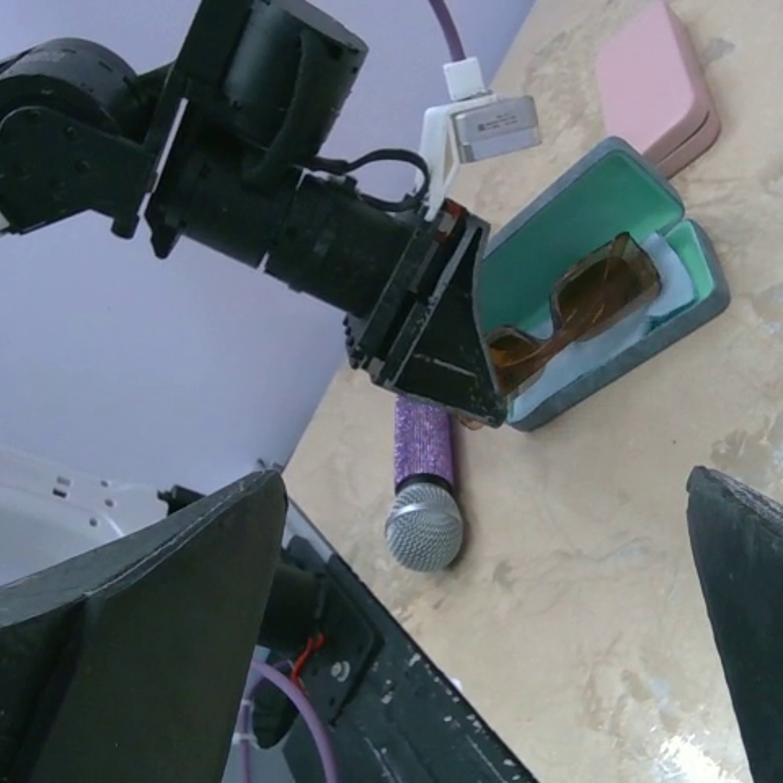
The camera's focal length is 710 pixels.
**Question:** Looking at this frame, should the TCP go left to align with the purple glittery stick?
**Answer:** yes

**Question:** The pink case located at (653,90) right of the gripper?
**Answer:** yes

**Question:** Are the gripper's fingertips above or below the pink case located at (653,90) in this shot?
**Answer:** below

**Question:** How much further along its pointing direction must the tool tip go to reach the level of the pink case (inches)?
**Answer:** roughly 15.5 inches

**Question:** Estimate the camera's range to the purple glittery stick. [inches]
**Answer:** roughly 18.9 inches

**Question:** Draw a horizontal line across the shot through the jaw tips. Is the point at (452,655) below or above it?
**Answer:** below

